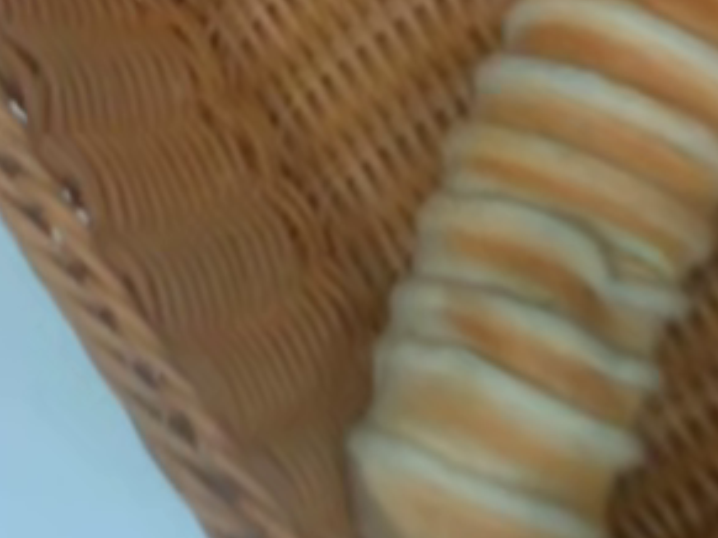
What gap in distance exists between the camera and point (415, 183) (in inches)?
14.26

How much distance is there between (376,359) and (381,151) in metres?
0.063

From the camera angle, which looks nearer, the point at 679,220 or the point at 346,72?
the point at 679,220

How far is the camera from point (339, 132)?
14.35 inches

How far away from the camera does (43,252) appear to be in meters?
0.289

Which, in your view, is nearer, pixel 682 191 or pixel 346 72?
pixel 682 191

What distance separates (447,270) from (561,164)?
0.104ft

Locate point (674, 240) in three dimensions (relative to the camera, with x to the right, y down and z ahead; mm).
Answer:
(66, -6, 318)

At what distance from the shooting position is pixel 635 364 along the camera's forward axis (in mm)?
316

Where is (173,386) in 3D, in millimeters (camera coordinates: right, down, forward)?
(-36, 23, 288)

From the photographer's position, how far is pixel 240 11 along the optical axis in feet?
1.201

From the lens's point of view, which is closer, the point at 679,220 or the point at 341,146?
the point at 679,220

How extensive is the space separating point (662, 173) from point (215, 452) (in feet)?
0.358

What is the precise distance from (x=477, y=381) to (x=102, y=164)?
0.089 metres

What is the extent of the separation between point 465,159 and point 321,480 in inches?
2.93

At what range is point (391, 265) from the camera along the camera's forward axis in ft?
1.189

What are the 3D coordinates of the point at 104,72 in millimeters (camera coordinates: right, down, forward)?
(-55, -42, 328)

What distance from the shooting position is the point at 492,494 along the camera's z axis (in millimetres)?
306

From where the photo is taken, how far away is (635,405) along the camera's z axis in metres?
0.319

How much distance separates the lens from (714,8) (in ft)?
1.052

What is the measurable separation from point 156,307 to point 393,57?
100mm
